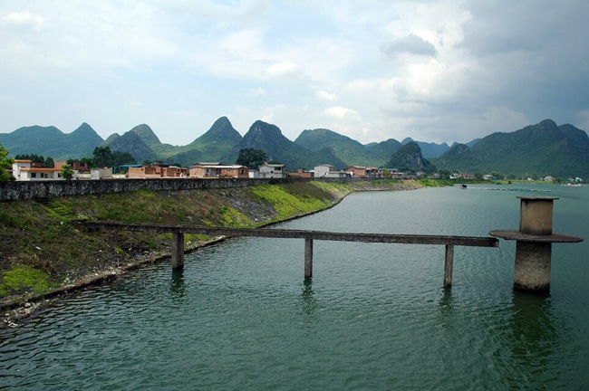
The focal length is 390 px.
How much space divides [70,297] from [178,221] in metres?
23.2

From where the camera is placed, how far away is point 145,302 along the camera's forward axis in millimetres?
26844

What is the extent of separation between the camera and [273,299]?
2850 centimetres

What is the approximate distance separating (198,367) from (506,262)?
1396 inches

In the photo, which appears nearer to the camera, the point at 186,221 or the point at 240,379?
the point at 240,379

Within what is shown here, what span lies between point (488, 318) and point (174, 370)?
1968cm

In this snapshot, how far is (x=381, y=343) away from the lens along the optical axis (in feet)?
70.9

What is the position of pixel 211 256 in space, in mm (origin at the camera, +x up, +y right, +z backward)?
(-6332, -8584, -40594)

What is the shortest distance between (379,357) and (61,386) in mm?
14744

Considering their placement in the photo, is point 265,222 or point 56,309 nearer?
point 56,309

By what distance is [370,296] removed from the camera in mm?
29328

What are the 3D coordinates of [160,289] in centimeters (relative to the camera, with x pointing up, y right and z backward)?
(-712, -1014, -2975)

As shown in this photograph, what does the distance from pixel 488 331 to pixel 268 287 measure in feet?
51.5

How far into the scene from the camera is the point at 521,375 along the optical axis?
18938 millimetres

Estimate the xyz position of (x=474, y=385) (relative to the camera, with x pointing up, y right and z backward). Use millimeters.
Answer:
(-8677, 8222, -17922)

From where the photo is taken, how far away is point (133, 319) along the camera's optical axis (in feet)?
78.4

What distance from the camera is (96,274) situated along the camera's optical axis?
30969 mm

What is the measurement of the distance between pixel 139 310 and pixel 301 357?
38.4 feet

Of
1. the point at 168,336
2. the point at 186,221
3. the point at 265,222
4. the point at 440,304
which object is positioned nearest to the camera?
the point at 168,336

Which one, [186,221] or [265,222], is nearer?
[186,221]

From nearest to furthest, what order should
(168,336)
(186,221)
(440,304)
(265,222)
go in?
(168,336) → (440,304) → (186,221) → (265,222)

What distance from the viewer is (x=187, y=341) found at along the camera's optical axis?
69.9 feet

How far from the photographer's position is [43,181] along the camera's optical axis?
39.6 meters
